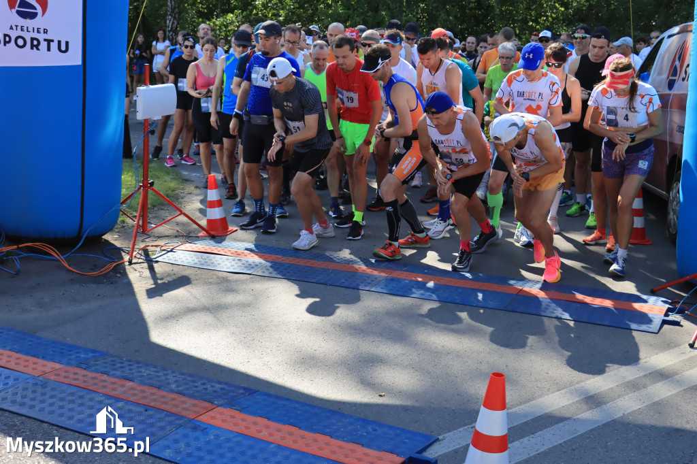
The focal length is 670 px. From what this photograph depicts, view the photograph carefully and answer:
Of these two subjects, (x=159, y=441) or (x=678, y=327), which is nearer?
(x=159, y=441)

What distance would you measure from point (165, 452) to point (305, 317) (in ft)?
6.32

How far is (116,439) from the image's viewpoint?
327cm

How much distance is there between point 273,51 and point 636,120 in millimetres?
3530

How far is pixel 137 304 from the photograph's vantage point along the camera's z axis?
202 inches

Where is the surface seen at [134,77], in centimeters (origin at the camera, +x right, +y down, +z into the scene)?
(-639, -462, 1988)

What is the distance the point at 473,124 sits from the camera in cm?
554

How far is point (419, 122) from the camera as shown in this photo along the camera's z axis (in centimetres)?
591

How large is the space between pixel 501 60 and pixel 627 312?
414 centimetres

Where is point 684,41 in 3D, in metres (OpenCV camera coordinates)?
(3.53, -2.01, 7.00)

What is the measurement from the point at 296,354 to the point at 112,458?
1.46m

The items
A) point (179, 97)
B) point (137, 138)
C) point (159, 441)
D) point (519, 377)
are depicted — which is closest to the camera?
point (159, 441)

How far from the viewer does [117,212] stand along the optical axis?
6.46m

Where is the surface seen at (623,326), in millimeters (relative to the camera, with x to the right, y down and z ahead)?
(1965, 674, 4762)

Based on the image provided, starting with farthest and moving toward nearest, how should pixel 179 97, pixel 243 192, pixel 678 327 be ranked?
pixel 179 97
pixel 243 192
pixel 678 327

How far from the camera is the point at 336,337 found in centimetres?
460

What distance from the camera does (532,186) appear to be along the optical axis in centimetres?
566

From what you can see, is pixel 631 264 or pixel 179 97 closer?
pixel 631 264

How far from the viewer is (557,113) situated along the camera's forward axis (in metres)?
6.54

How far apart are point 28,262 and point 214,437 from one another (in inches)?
135

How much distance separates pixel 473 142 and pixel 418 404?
2.65m

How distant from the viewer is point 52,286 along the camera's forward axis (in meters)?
5.42

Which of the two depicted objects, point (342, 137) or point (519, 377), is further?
point (342, 137)
